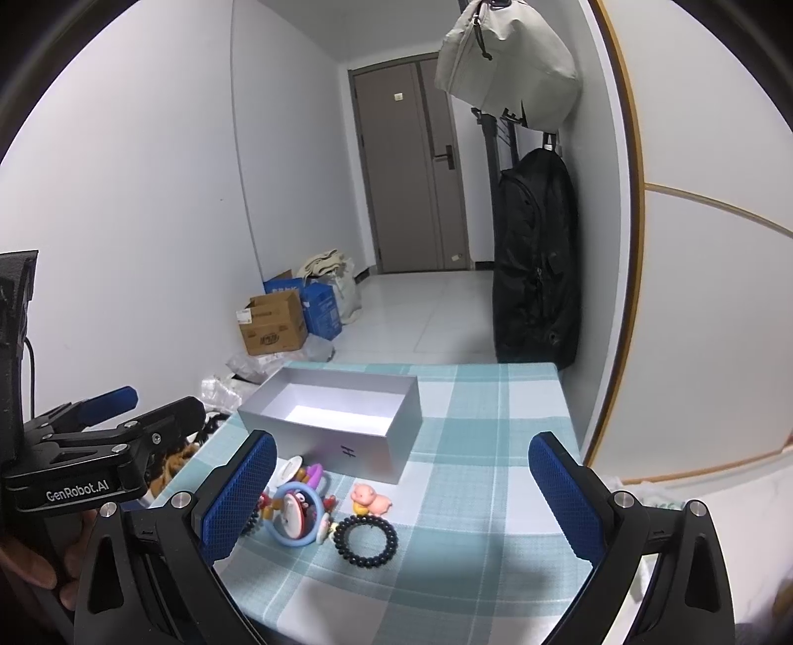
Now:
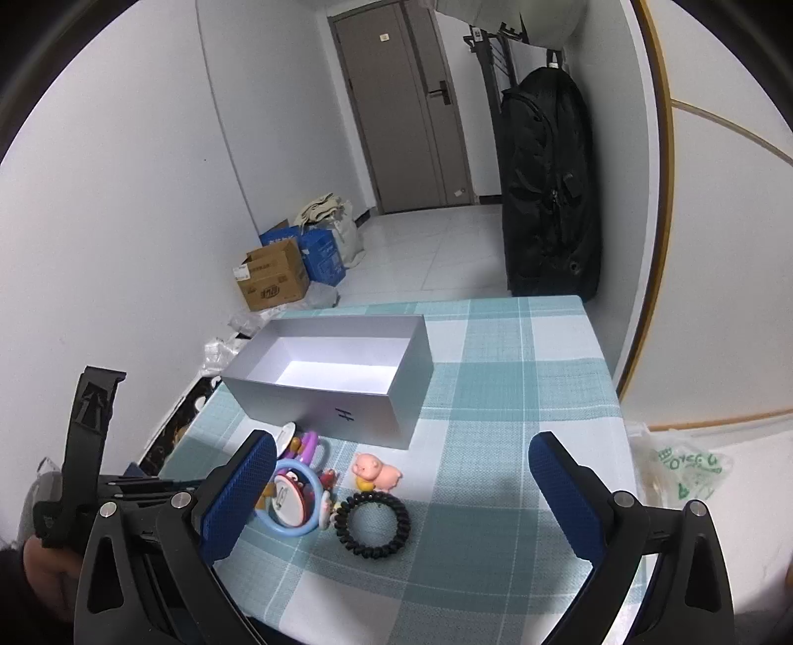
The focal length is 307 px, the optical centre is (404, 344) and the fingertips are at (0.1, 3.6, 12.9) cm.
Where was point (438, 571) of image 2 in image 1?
[420, 580]
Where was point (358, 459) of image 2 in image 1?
[356, 488]
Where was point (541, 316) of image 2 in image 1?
[518, 381]
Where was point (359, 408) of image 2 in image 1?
[360, 446]
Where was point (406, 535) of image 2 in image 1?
[394, 550]
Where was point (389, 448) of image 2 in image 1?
[382, 482]
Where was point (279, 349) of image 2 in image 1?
[288, 393]
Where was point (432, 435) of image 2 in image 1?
[419, 474]
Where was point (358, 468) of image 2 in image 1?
[356, 494]
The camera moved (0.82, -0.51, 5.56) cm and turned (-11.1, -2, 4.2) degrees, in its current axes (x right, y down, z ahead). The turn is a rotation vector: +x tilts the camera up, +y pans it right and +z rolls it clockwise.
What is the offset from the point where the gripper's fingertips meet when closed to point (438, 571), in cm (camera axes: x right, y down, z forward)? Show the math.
Match in image 1: (420, 580)
Lens distortion: too large to triangulate
Estimated depth ≈ 14.8 cm
Right of the camera ≈ 2.1 cm
Down from the camera ≈ 13.8 cm
From the fingertips = (right, down, depth) - fingertips = (2.1, 13.8, 14.8) - (0.1, 3.6, 12.9) = (2.0, 10.2, 1.9) cm
If I closed now, would that point be between the fingertips? no
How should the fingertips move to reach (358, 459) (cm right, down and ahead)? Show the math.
Match in image 1: (356, 488)
Lens distortion: too large to triangulate
Estimated depth ≈ 20.7 cm
Right of the camera ≈ -3.3 cm
Down from the camera ≈ 8.2 cm
From the fingertips = (right, down, depth) - fingertips = (-3.3, 8.2, 20.7) - (0.1, 3.6, 12.9) = (-3.4, 4.6, 7.8) cm
If I closed now, would that point be between the fingertips? no
